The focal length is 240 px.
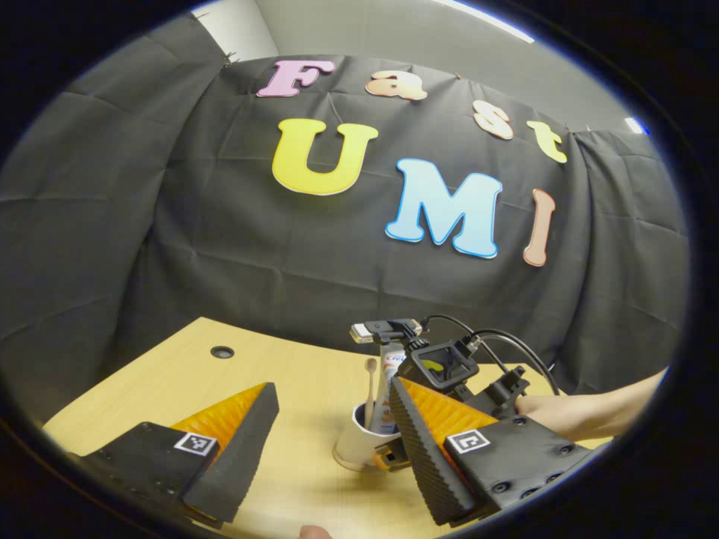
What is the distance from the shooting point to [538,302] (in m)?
0.857

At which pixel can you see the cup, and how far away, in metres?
(355, 445), 0.257 metres

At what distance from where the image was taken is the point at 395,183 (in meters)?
0.812

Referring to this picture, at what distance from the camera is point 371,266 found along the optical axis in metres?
0.818

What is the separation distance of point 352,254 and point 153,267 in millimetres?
825

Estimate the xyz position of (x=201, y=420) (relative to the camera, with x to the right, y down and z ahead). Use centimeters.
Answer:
(-7.3, 8.2, 7.4)

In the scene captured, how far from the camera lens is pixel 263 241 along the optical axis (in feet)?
2.548

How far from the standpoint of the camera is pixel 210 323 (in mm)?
640

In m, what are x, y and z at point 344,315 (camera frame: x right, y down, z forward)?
(-0.049, 0.181, 0.814)

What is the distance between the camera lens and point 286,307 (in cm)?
79.7

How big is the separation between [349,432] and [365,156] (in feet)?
2.985

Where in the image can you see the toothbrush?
[371,385]

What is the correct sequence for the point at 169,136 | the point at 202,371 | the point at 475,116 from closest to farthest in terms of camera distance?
the point at 202,371, the point at 169,136, the point at 475,116

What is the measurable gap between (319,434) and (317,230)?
67.9 centimetres

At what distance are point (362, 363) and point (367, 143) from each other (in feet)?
2.852

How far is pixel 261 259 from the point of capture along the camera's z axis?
30.73 inches

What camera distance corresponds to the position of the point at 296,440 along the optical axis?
0.293m

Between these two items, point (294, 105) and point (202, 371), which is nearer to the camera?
point (202, 371)

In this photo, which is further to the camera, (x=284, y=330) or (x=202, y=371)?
(x=284, y=330)
